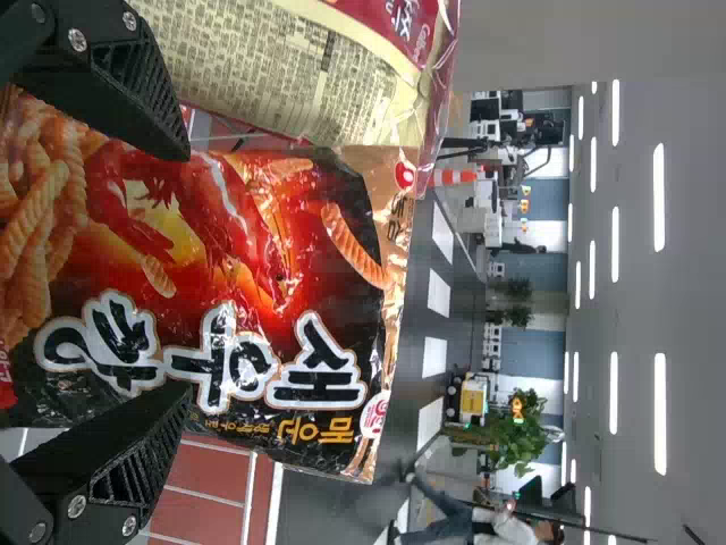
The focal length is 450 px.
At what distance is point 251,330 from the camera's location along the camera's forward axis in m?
0.19

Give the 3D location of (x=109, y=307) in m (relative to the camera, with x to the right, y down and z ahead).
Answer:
(-0.103, 0.015, 0.176)

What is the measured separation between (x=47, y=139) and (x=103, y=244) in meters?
0.05

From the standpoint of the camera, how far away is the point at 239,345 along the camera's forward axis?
0.618 ft

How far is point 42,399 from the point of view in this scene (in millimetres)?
181

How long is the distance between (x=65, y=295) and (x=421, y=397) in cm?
565.7

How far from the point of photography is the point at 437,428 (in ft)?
20.86

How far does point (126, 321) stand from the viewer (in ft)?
0.58

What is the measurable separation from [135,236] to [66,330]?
45 mm

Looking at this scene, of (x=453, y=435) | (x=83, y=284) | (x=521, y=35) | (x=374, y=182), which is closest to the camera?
(x=83, y=284)

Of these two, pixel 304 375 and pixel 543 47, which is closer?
pixel 304 375

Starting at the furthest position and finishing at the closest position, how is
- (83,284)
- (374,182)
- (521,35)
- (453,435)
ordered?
(453,435), (521,35), (374,182), (83,284)

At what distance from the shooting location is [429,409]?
5.88 metres

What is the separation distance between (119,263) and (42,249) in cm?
3.0

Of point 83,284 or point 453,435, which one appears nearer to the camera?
point 83,284

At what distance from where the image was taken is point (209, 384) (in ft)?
0.61

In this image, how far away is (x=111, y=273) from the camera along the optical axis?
0.18 m

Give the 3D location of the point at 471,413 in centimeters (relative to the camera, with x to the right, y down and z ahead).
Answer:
(157.5, 220.2, 680.8)

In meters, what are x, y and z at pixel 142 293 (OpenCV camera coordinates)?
(-0.091, 0.010, 0.179)

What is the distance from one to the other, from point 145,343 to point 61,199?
6.7cm

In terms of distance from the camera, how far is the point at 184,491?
0.26 m

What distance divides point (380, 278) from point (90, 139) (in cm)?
13.7
